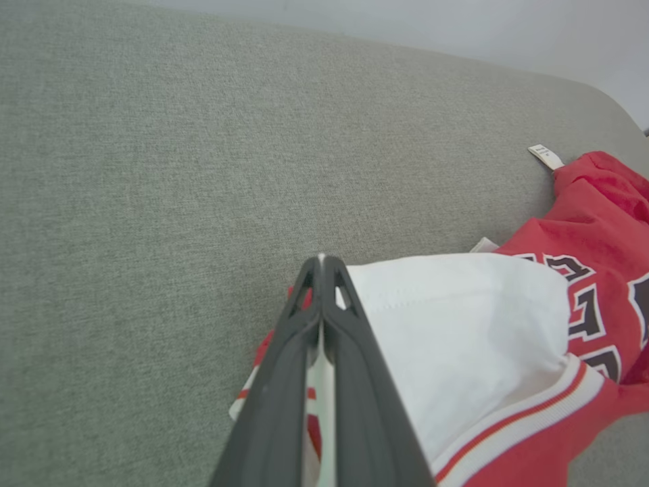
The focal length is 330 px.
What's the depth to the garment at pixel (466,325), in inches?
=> 4.7 in
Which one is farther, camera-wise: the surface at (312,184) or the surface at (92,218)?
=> the surface at (312,184)
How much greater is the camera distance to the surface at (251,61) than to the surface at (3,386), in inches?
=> 4.3 in
